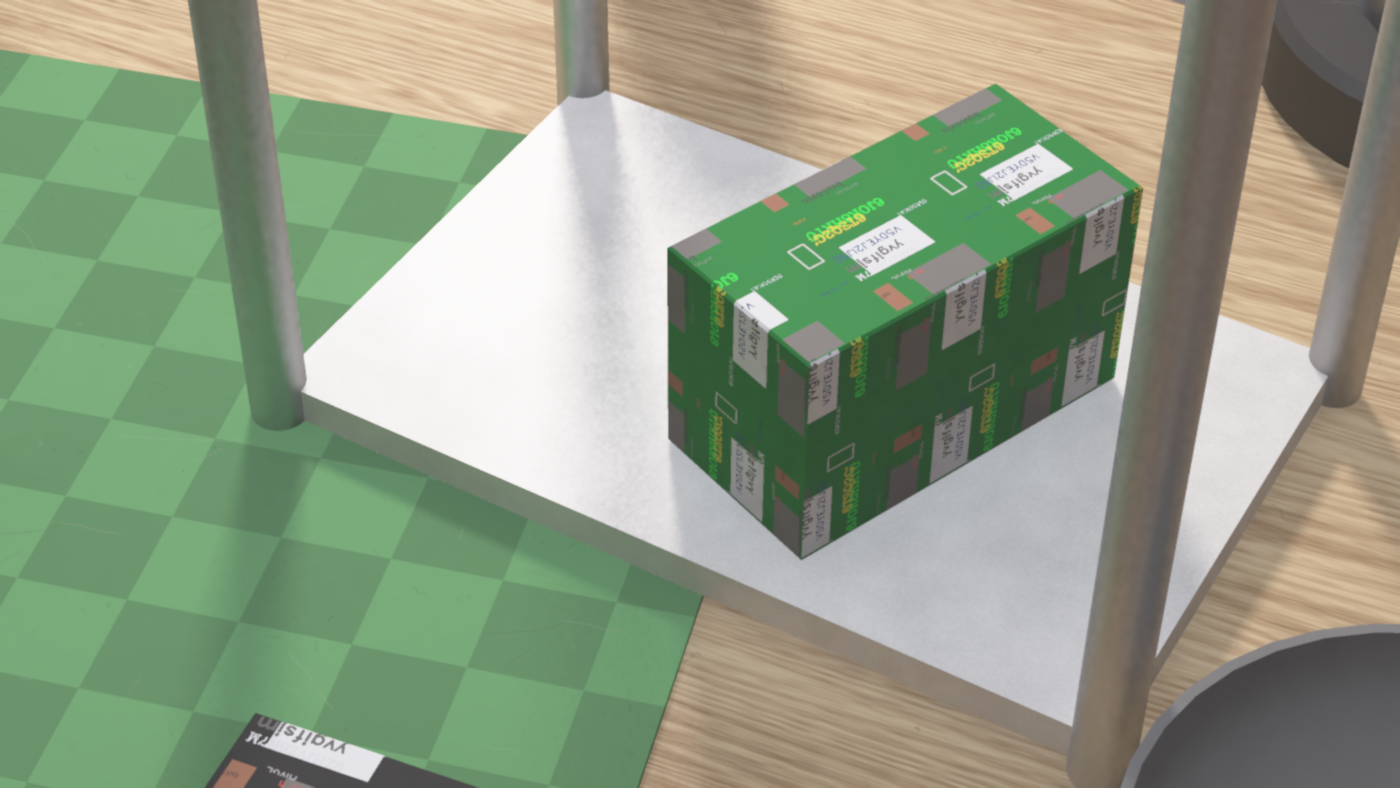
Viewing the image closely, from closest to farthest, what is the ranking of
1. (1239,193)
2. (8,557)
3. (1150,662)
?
1. (1239,193)
2. (1150,662)
3. (8,557)

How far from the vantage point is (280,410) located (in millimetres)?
799

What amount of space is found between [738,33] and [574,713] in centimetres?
31.7

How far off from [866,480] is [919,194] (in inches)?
3.19

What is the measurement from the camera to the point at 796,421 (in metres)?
0.717

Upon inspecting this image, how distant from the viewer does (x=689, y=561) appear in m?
0.751

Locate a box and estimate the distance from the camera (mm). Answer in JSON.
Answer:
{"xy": [897, 315], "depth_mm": 713}

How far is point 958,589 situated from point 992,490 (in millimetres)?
40

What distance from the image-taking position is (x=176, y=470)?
31.19 inches

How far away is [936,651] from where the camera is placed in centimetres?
72.7

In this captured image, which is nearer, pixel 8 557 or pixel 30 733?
pixel 30 733

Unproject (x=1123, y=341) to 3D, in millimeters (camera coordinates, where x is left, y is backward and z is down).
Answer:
(-129, -817, -16)

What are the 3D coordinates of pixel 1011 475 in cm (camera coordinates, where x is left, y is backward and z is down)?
(-9.0, -77.5, 2.3)

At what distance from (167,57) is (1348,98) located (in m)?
0.404

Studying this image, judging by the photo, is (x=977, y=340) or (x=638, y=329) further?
(x=638, y=329)

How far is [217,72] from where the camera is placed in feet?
2.340

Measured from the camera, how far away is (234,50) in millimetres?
709

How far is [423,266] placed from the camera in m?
0.841
